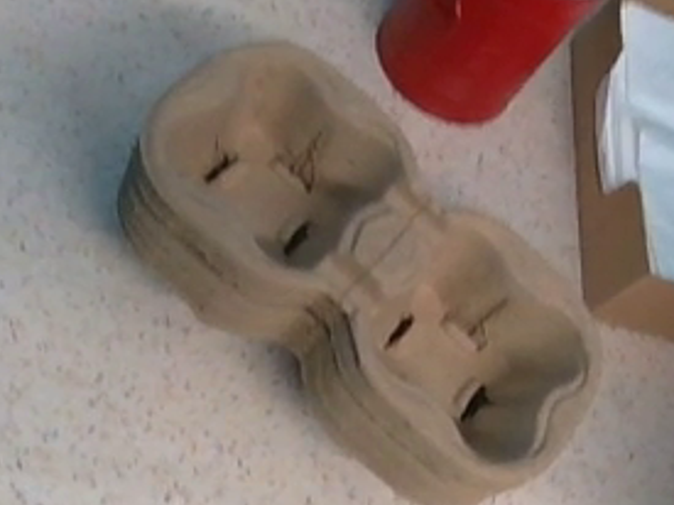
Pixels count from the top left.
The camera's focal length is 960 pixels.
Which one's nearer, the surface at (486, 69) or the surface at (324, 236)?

Going with the surface at (324, 236).

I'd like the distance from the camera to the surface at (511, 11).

Close to 481mm.

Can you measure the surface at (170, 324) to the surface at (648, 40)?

About 346mm.

